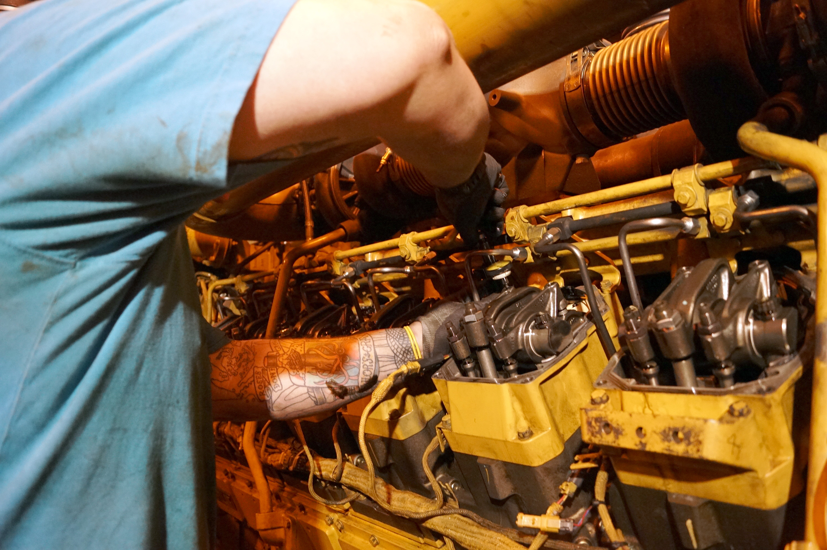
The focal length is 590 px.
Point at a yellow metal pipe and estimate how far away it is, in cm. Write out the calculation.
Location: (641, 187)
Opposite edges: (522, 213), (763, 160)
Apparent span = sqrt((763 - 522)^2 + (213 - 160)^2) = 247 px
Actual span: about 28.6 cm
Distance from the camera = focal length * actual span / apparent span = 590 * 28.6 / 247 = 68.3 cm
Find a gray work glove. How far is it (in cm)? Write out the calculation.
Location: (476, 202)
Opposite edges: (462, 239), (493, 157)
Apparent span = sqrt((493 - 462)^2 + (239 - 157)^2) = 88 px
Actual span: about 11.6 cm
Distance from the camera = focal length * actual span / apparent span = 590 * 11.6 / 88 = 77.8 cm
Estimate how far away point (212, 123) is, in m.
0.39
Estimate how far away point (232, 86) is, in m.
0.39
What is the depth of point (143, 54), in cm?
39.5
